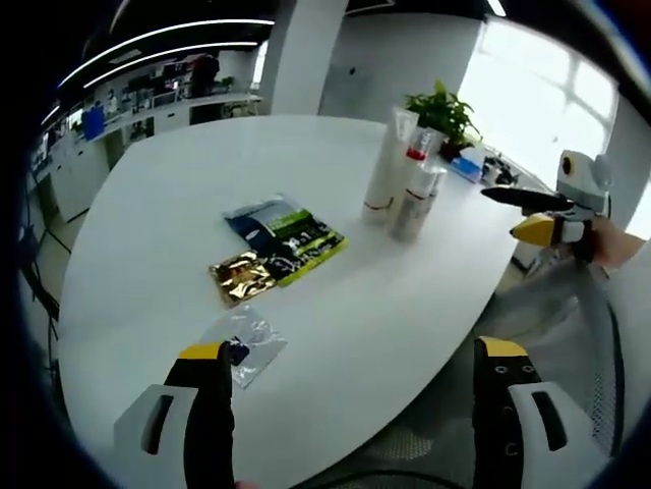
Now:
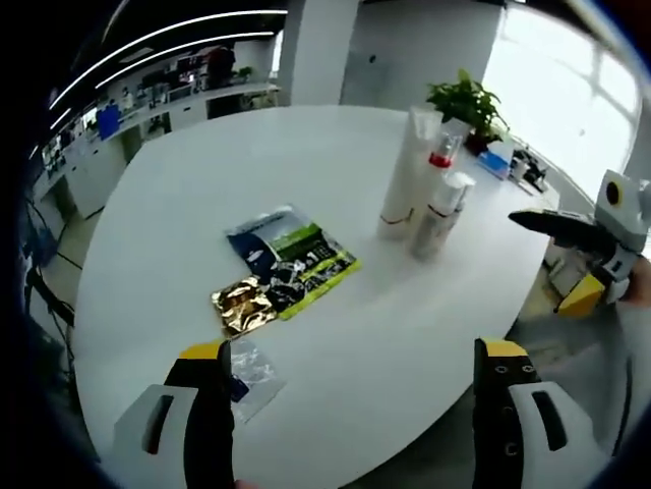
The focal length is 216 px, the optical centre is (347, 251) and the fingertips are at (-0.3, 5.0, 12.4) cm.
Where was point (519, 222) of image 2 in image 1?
[490, 196]
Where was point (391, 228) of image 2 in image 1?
[374, 214]
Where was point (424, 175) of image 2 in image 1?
[402, 167]
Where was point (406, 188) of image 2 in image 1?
[386, 180]
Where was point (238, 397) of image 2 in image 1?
[238, 360]
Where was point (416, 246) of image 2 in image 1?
[397, 227]
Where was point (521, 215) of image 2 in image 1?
[492, 190]
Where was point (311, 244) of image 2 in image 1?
[303, 226]
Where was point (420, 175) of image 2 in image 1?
[399, 167]
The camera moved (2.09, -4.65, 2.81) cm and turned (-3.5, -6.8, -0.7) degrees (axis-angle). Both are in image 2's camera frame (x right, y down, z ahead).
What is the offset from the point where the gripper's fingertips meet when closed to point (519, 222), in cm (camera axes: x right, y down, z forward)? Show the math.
Match in image 1: (490, 196)
Lens distortion: too large to triangulate
Depth by eye ≈ 19.8 cm
Right of the camera ≈ 20.8 cm
Down from the camera ≈ -3.5 cm
From the fingertips = (right, down, depth) − fingertips = (20.8, -3.5, 19.8) − (-0.3, 5.0, 12.4) = (21.1, -8.5, 7.4) cm
Would closing now pinch that exact spot? no
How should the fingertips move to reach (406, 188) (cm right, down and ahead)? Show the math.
Match in image 1: (386, 180)
Lens distortion: too large to triangulate
Depth by eye ≈ 24.6 cm
Right of the camera ≈ 7.1 cm
Down from the camera ≈ -7.5 cm
From the fingertips = (right, down, depth) − fingertips = (7.1, -7.5, 24.6) − (-0.3, 5.0, 12.4) = (7.4, -12.5, 12.2) cm
Would closing now pinch that exact spot? no
